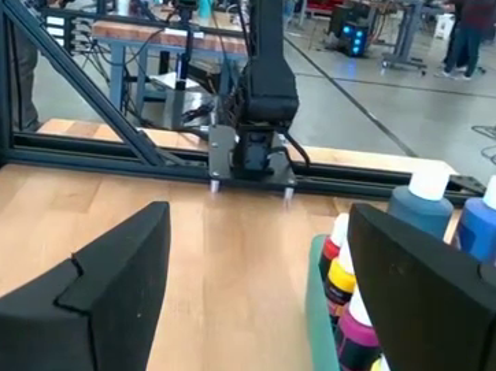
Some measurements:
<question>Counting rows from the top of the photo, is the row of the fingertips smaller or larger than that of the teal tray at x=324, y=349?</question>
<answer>The row number is smaller for the fingertips.</answer>
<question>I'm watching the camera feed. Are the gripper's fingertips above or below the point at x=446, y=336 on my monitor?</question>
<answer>The gripper's fingertips appear above the point at x=446, y=336 in the image.</answer>
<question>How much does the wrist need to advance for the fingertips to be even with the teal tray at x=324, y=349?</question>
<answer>In the pointing direction, the distance still to close between the jaws and the teal tray at x=324, y=349 is 0.165 metres.</answer>
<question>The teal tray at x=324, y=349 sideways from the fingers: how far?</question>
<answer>The off-center distance of the teal tray at x=324, y=349 from the gripper centerline is 0.066 metres to the right.</answer>
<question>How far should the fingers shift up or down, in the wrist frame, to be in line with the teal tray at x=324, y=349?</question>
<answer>For the arm to point straight at the teal tray at x=324, y=349, its up/down shift in the gripper's own frame is 0.208 metres down.</answer>
